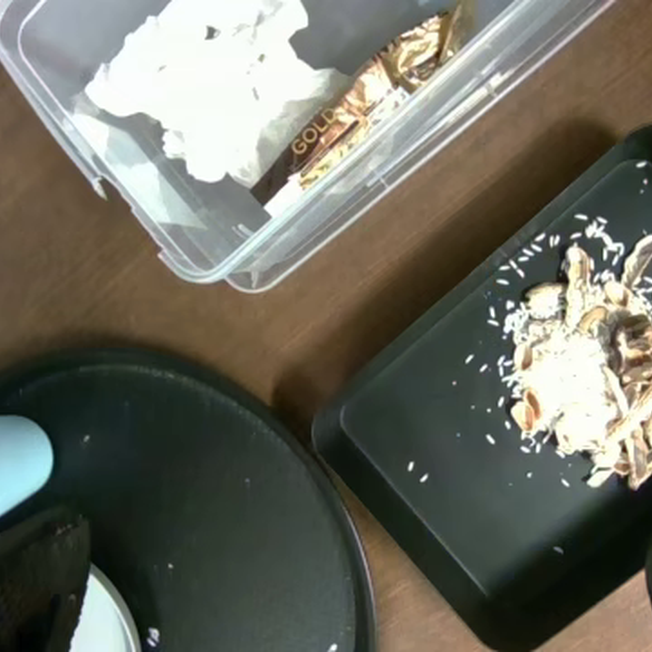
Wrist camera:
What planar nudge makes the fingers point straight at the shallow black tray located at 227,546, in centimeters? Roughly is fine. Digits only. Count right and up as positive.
-9, -23
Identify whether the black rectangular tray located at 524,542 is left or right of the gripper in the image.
right
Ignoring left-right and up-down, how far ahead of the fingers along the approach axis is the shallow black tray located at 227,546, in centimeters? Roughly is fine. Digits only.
23
